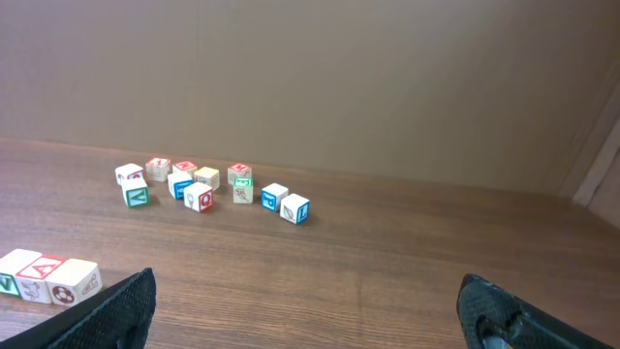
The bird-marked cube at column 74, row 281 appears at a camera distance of 28.8 centimetres.
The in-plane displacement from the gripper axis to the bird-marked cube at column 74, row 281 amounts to 21.6 centimetres to the left and 13.9 centimetres down.
